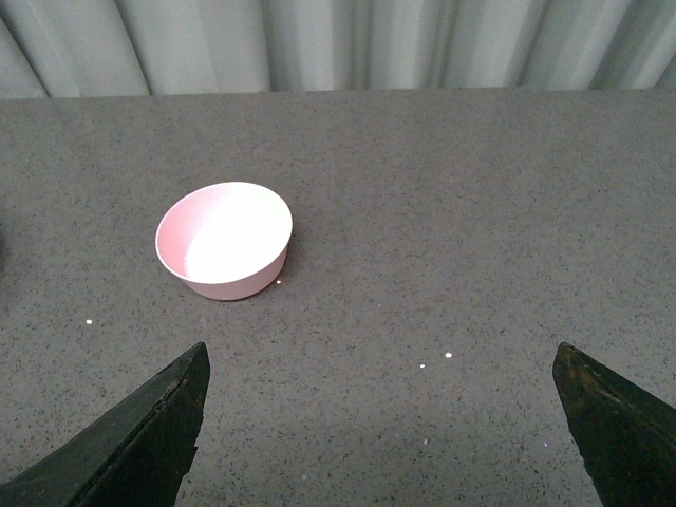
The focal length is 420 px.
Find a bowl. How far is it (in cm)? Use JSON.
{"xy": [224, 240], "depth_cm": 42.6}
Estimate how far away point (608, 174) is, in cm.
49.7
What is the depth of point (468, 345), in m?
0.35
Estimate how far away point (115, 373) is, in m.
0.34
